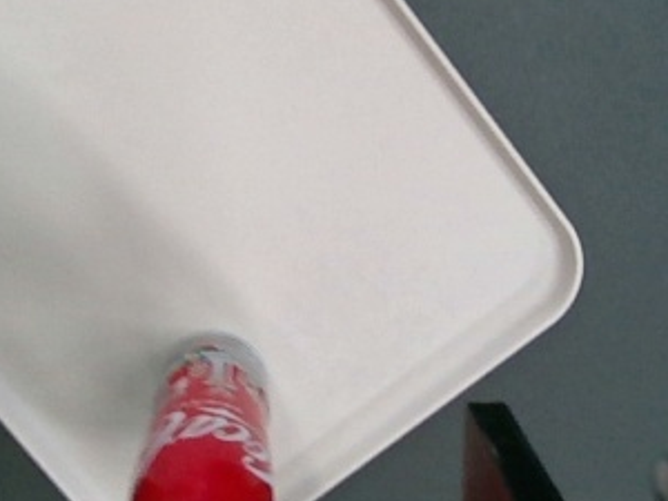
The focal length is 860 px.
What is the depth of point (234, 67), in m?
0.378
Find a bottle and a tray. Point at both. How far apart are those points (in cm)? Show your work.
Bottle: pixel (203, 499), depth ~ 25.7 cm
Tray: pixel (45, 16), depth ~ 37.2 cm
Difference in the image plane ~ 17.6 cm
Depth difference = 37.2 - 25.7 = 11.5 cm
Distance = sqrt(difference in the image plane**2 + depth difference**2) = sqrt(17.6**2 + 11.5**2) = 21.0 cm
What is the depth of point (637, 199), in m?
0.394
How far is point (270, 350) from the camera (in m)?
0.391
